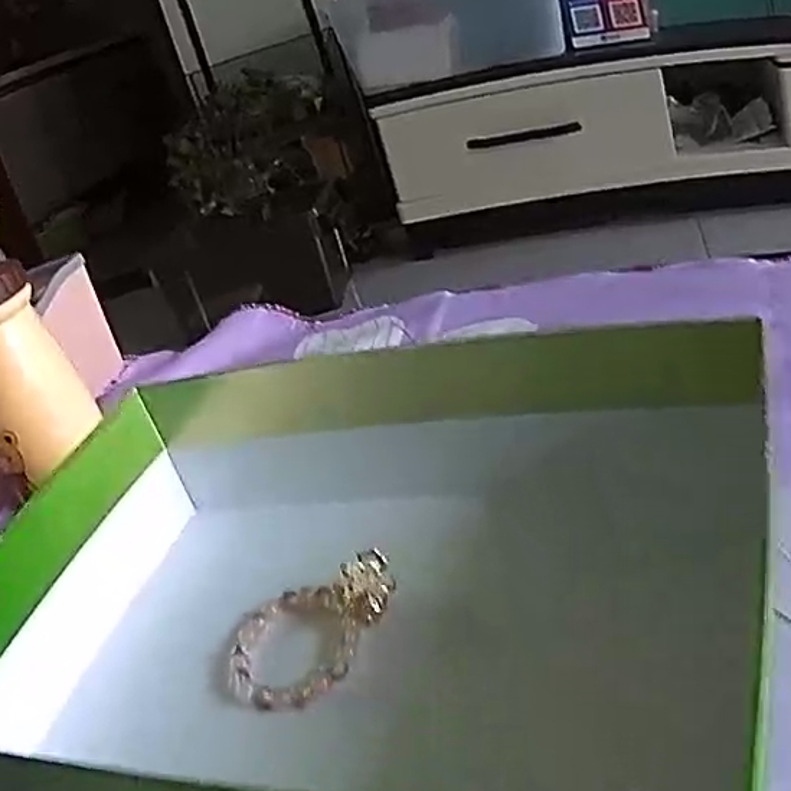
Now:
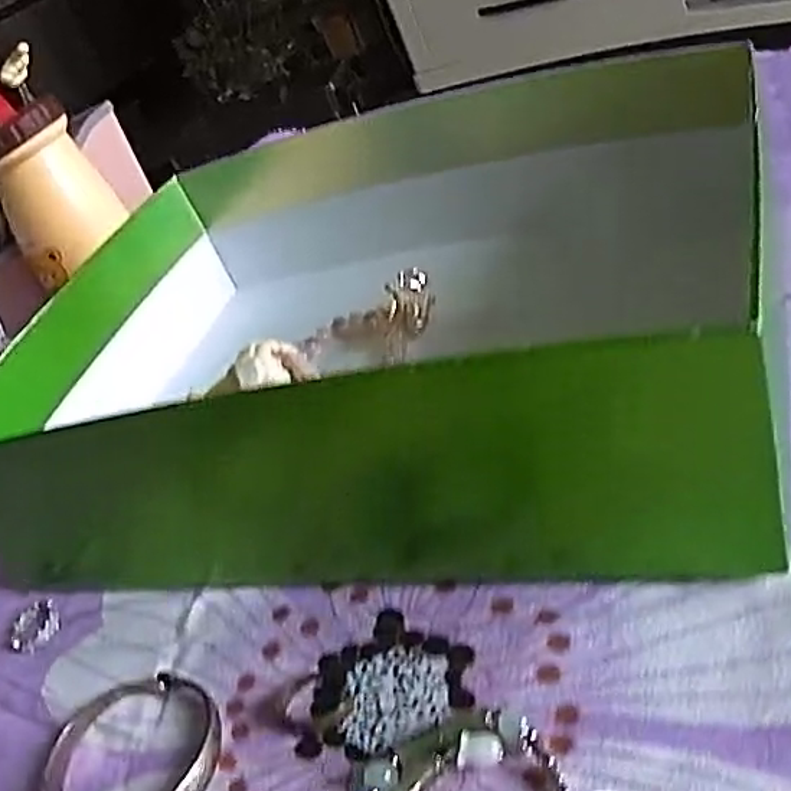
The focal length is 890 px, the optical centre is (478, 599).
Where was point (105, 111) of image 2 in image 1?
[75, 264]
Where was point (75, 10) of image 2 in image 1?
[72, 91]
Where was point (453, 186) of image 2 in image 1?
[428, 439]
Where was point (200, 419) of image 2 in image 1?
out of view
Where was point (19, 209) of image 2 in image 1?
out of view
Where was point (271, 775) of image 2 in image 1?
out of view
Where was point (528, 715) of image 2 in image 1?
out of view
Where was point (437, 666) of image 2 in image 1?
out of view
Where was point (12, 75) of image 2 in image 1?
out of view
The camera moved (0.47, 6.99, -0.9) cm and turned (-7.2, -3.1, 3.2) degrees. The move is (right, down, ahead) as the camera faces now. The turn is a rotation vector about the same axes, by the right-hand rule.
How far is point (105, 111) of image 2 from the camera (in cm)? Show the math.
In image 1: (75, 264)
Lens distortion: too large to triangulate
Estimated depth ≈ 53.8 cm
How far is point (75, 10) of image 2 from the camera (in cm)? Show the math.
In image 1: (72, 91)
Lens distortion: too large to triangulate
Estimated depth ≈ 266.7 cm
